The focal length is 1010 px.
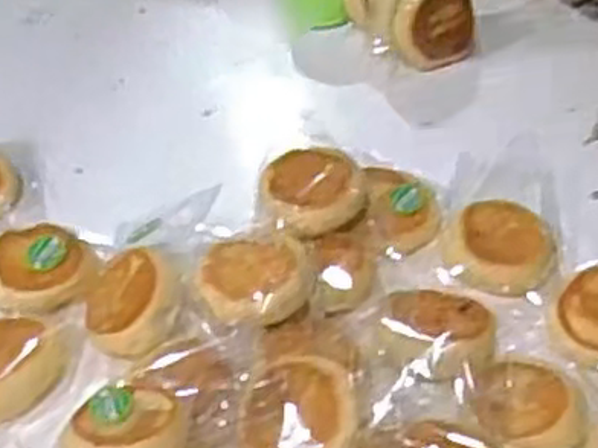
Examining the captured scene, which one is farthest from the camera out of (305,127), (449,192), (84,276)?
(305,127)

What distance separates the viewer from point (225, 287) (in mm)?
811

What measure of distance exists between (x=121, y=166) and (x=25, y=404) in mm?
304

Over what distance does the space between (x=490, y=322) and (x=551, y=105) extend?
31.2cm

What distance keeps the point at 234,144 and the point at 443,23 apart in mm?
251

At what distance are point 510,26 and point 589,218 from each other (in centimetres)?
28.9

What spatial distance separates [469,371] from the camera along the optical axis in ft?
2.530

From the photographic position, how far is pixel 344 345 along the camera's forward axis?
751mm

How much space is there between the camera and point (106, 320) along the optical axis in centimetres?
82.0

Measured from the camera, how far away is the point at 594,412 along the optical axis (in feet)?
2.436

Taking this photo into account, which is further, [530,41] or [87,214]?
[530,41]

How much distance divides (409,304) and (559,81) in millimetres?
359

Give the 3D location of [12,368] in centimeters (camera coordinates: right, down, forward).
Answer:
(-22.9, 11.5, 79.4)

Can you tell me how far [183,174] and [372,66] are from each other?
9.64 inches

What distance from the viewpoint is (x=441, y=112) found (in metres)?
1.051

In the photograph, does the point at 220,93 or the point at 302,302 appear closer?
the point at 302,302

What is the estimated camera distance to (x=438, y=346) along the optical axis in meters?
0.778

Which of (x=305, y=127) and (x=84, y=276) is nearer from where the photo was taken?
(x=84, y=276)

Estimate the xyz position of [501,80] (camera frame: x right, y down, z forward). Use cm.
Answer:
(20.8, -14.8, 105.8)

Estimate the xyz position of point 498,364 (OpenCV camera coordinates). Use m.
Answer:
(0.153, 0.108, 0.775)

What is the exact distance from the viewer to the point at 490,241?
34.26 inches

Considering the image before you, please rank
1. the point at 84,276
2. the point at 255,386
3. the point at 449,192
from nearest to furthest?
the point at 255,386 → the point at 84,276 → the point at 449,192

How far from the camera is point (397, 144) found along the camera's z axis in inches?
40.79
